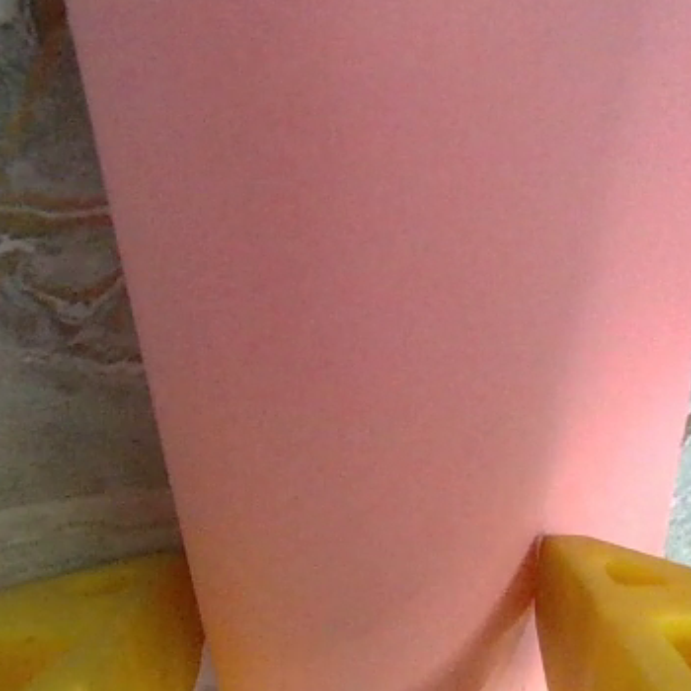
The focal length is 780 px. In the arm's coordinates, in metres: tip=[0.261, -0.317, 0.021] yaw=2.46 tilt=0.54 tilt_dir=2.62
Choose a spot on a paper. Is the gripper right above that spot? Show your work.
Paper: pixel (397, 249)
Going straight down, the gripper lands at: (358, 580)
Offset right in the image ≈ 0.002 m
Offset up in the image ≈ 0.042 m
Image right, in the arm's axes = (cos(yaw), sin(yaw)) = (cos(2.46), sin(2.46)) = (-0.777, 0.630)
Image up, in the arm's axes = (-sin(yaw), cos(yaw)) = (-0.630, -0.777)
Move = offset right * image right + offset up * image up = 0.002 * (-0.777, 0.630) + 0.042 * (-0.630, -0.777) = (-0.028, -0.031) m
Target = tip + move = (0.261, -0.317) + (-0.028, -0.031) = (0.233, -0.348) m
Distance to move = sqrt((-0.028)^2 + (-0.031)^2) = 0.042 m
Lined up (within 0.02 m)? 0.042 >= 0.02, so no
